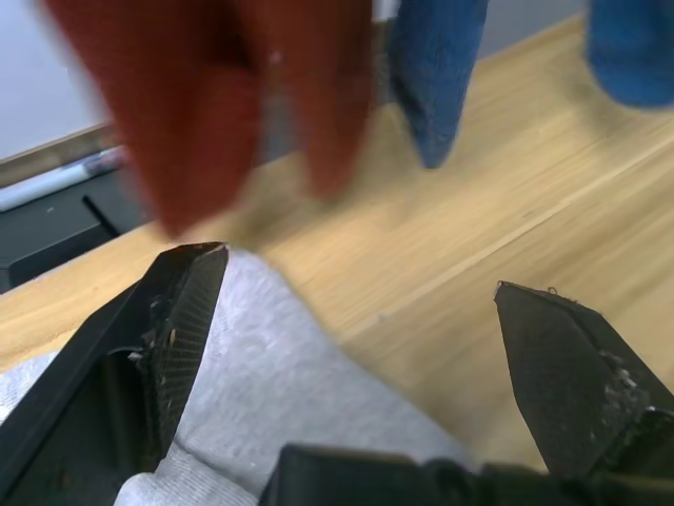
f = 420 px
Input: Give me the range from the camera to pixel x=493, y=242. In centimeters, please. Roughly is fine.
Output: About 25 cm.
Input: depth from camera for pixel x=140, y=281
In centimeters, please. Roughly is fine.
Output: Approximately 7 cm.
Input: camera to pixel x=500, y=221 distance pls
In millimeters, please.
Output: Close to 251 mm.
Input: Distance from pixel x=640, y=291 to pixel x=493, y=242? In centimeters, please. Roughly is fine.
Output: About 8 cm.
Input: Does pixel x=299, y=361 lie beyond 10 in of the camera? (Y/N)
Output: N.
